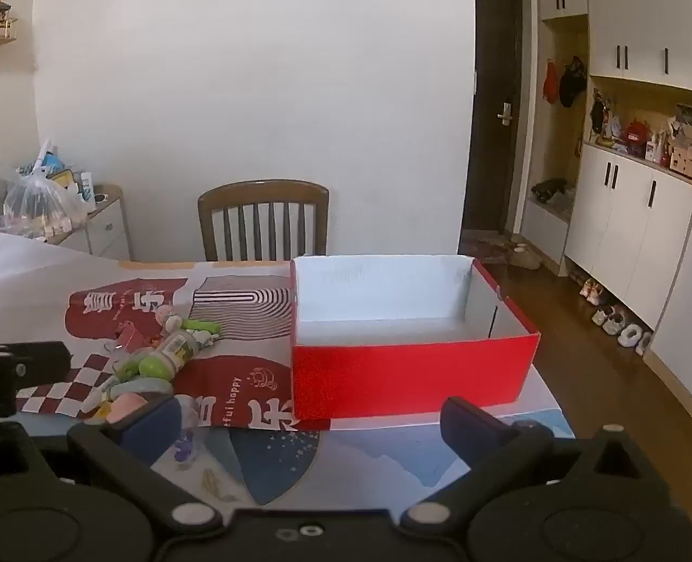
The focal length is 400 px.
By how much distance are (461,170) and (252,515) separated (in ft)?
5.05

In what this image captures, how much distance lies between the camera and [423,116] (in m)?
1.34

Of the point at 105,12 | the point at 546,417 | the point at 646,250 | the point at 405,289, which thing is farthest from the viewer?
the point at 646,250

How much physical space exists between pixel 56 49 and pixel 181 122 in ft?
2.11

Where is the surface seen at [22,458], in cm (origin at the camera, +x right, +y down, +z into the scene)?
(-6.5, 3.5, 5.5)

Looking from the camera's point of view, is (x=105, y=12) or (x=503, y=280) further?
(x=503, y=280)

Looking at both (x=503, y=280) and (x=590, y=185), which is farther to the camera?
(x=503, y=280)

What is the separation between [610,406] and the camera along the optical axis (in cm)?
148.9

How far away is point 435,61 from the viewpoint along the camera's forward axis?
1.25 m

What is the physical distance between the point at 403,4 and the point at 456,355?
1287 millimetres

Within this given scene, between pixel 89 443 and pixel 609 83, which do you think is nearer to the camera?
pixel 89 443

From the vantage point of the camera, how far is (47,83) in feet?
3.52

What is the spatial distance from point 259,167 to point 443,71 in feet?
2.47

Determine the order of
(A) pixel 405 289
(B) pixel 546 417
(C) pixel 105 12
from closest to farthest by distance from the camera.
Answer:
(B) pixel 546 417
(A) pixel 405 289
(C) pixel 105 12

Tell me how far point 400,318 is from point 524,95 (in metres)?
2.96

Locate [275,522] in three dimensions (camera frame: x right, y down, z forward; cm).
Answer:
(-1.0, 3.7, 5.3)

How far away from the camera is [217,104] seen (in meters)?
1.24

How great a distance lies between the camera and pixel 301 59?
1209 millimetres

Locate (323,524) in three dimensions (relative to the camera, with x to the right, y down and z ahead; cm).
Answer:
(-0.3, 3.7, 5.3)

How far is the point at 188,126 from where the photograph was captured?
125.9cm

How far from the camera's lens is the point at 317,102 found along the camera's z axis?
1.28 meters

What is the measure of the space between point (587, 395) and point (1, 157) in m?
2.57

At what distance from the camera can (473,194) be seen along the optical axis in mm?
3139
